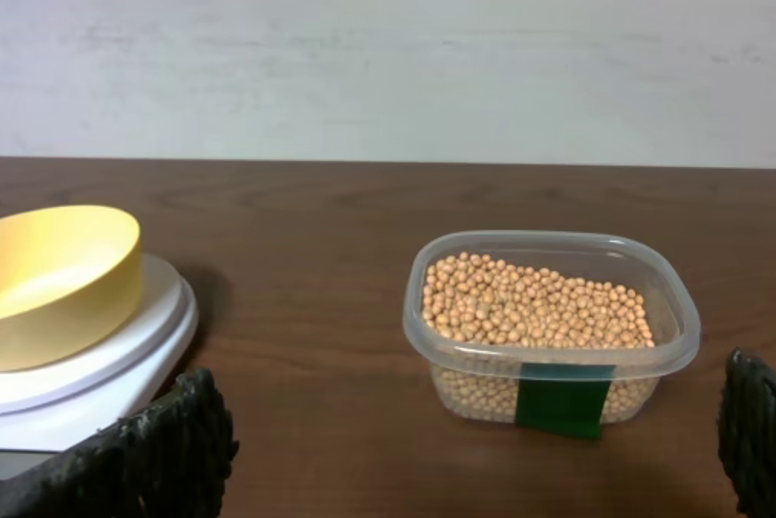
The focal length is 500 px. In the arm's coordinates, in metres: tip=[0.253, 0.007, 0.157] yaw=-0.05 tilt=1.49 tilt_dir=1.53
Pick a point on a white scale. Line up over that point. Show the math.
White scale: at (46, 405)
Spot straight below the gripper: below the image
Gap right in the image: about -0.225 m
Gap up in the image: about 0.120 m
Image right, in the arm's axes = (cos(yaw), sin(yaw)) = (cos(-0.05), sin(-0.05)) = (0.999, -0.050)
Image up, in the arm's axes = (-sin(yaw), cos(yaw)) = (0.050, 0.999)
Move = gap right * image right + gap up * image up = -0.225 * (0.999, -0.050) + 0.120 * (0.050, 0.999) = (-0.219, 0.131) m
New position = tip + move = (0.253, 0.007) + (-0.219, 0.131) = (0.034, 0.138) m
Distance to move = sqrt((-0.219)^2 + 0.131^2) = 0.255 m
Lined up before the move (within 0.02 m)? 0.255 >= 0.02, so no
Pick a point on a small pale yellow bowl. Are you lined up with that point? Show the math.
Small pale yellow bowl: at (60, 270)
Spot straight below the gripper: below the image
Gap right in the image: about -0.271 m
Gap up in the image: about 0.208 m
Image right, in the arm's axes = (cos(yaw), sin(yaw)) = (cos(-0.05), sin(-0.05)) = (0.999, -0.050)
Image up, in the arm's axes = (-sin(yaw), cos(yaw)) = (0.050, 0.999)
Move = gap right * image right + gap up * image up = -0.271 * (0.999, -0.050) + 0.208 * (0.050, 0.999) = (-0.260, 0.221) m
New position = tip + move = (0.253, 0.007) + (-0.260, 0.221) = (-0.007, 0.228) m
Distance to move = sqrt((-0.260)^2 + 0.221^2) = 0.341 m
Lined up (within 0.02 m)? 0.341 >= 0.02, so no
